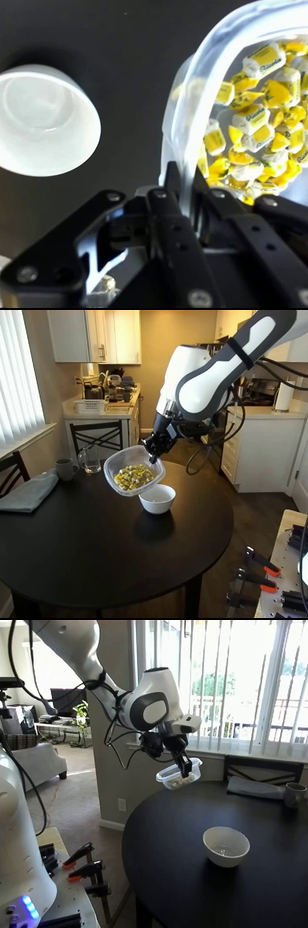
1. Work out how far the spot at 121,56 is from the camera's viewpoint. Answer in centimeters. Format: JSON
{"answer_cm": 43.0}
2. Work out how far the spot at 146,288 is from the camera's viewpoint. Answer in centimeters. Format: JSON
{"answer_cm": 8.3}
3. Work out how far the spot at 141,48 is from the camera's viewpoint. Answer in centimeters. Format: JSON
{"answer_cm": 42.8}
4. Work out how far the spot at 137,225 is from the camera's viewpoint. Answer in centimeters. Format: JSON
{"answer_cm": 12.1}
5. Work out how far the spot at 19,200 is from the camera's viewpoint. Answer in centimeters. Format: JSON
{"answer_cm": 56.3}
